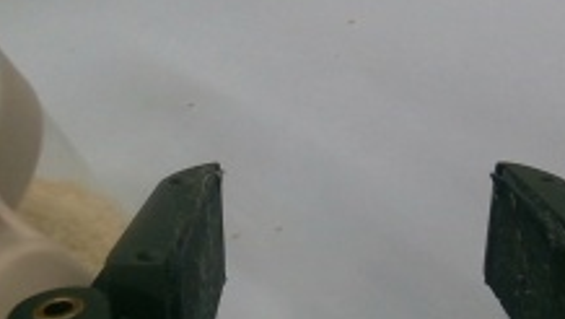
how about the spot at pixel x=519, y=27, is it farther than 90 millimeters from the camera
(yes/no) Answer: yes
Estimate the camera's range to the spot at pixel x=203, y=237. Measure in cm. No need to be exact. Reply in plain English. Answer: Along the camera's viewing axis, the spot at pixel x=203, y=237 is 9 centimeters out.
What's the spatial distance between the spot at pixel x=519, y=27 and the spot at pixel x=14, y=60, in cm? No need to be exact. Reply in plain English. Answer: Measured point to point, the spot at pixel x=519, y=27 and the spot at pixel x=14, y=60 are 24 centimeters apart.
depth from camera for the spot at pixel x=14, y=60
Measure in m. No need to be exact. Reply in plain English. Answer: The distance between the lens and the spot at pixel x=14, y=60 is 0.28 meters.
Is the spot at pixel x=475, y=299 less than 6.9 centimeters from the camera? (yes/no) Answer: no
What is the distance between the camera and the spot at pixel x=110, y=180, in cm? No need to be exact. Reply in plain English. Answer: The spot at pixel x=110, y=180 appears at a camera distance of 22 centimeters.
